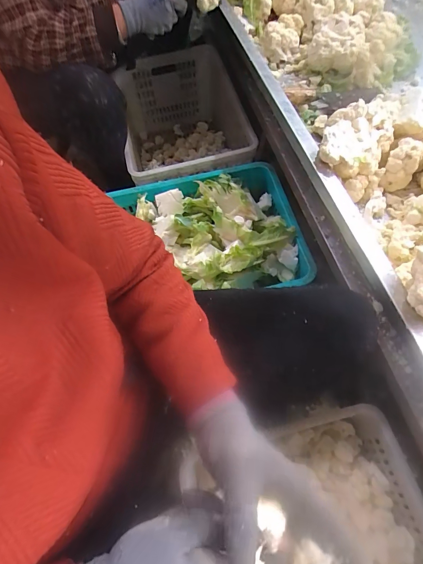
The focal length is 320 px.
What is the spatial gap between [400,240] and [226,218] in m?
0.34

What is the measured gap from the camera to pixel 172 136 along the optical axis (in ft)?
3.95

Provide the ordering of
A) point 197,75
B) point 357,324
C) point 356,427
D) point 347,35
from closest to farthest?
point 357,324
point 356,427
point 347,35
point 197,75

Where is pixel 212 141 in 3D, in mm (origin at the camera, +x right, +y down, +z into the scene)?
(4, -480, 1101)

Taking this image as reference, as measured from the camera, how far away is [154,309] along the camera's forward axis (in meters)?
0.35

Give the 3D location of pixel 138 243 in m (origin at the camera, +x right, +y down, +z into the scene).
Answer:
(-0.077, -0.040, 0.337)

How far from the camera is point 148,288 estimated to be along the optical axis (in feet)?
1.15

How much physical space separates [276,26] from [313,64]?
122 mm

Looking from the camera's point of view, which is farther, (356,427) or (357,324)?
(356,427)

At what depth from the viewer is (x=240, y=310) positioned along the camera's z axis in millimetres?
434

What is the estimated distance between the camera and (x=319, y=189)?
1.815 ft

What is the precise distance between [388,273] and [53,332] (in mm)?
434

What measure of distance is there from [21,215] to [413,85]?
920mm

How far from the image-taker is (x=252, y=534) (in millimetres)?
233

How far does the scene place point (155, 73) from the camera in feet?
3.54

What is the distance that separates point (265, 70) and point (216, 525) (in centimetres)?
77.7

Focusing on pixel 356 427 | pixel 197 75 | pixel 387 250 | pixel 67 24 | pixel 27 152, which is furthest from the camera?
pixel 197 75

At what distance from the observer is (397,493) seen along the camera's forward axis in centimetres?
53.6

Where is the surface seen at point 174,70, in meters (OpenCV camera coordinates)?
(-0.126, -0.715, 1.087)

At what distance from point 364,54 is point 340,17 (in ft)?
0.33

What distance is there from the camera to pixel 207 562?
0.25 m

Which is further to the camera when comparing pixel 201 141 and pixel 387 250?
pixel 201 141

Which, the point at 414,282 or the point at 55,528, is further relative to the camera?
the point at 414,282
